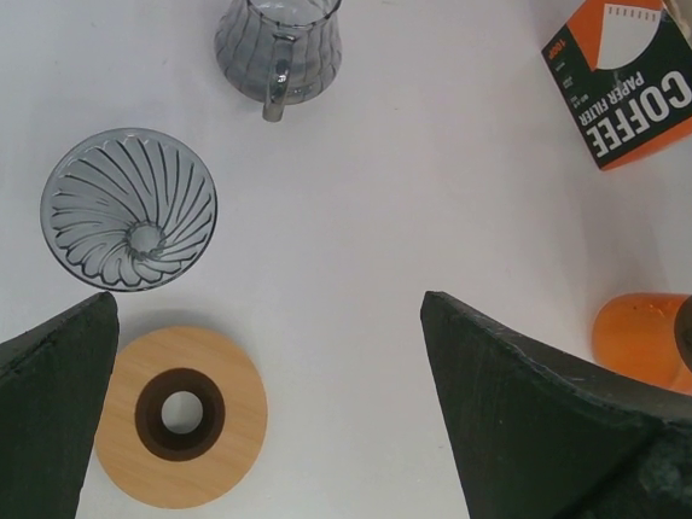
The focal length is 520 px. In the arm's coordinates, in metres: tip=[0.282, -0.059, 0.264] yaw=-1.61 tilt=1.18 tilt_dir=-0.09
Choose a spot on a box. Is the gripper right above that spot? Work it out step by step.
Box: pixel (647, 58)
Going straight down, the gripper lands at: (234, 359)
Error right in the image ≈ 0.310 m
Error up in the image ≈ 0.220 m
Image right, in the arm's axes = (cos(yaw), sin(yaw)) = (cos(-1.61), sin(-1.61)) = (-0.039, -0.999)
Image up, in the arm's axes = (-sin(yaw), cos(yaw)) = (0.999, -0.039)
Move = error right × image right + error up × image up = 0.310 × (-0.039, -0.999) + 0.220 × (0.999, -0.039) = (0.208, -0.318) m
New position = tip + move = (0.282, -0.059) + (0.208, -0.318) = (0.490, -0.377) m
Length of the move = √(0.208² + (-0.318)²) = 0.380 m
Lined up (within 0.02 m)? 0.380 ≥ 0.02, so no
